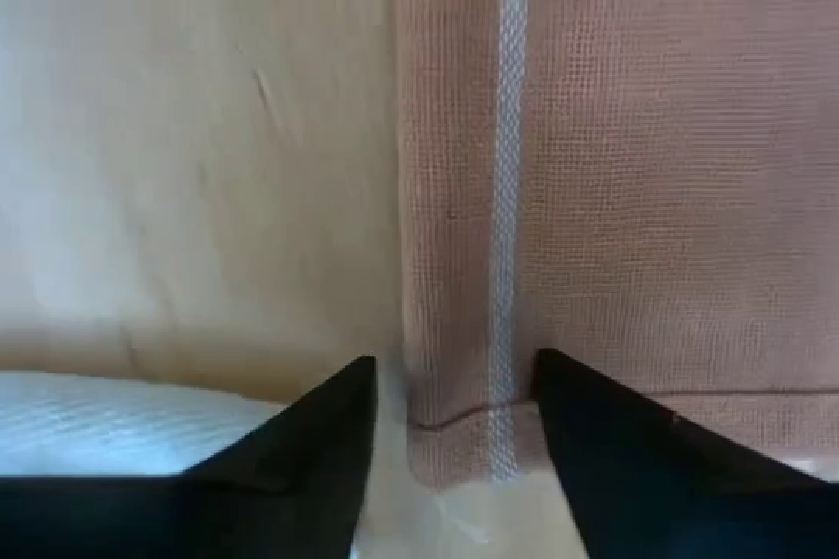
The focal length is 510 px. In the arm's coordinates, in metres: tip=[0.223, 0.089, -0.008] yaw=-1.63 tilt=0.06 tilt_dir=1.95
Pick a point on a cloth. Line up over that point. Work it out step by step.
Cloth: pixel (659, 162)
Spot straight below the gripper: (470, 371)
Error right in the image ≈ 0.034 m
Error up in the image ≈ 0.044 m
Image right, in the arm's axes = (cos(yaw), sin(yaw)) = (cos(-1.63), sin(-1.63)) = (-0.059, -0.998)
Image up, in the arm's axes = (-sin(yaw), cos(yaw)) = (0.998, -0.059)
Move = error right × image right + error up × image up = 0.034 × (-0.059, -0.998) + 0.044 × (0.998, -0.059) = (0.042, -0.037) m
New position = tip + move = (0.223, 0.089) + (0.042, -0.037) = (0.265, 0.052) m
Distance to move = √(0.042² + (-0.037)²) = 0.056 m
Already lined up (within 0.02 m)? 0.056 ≥ 0.02, so no
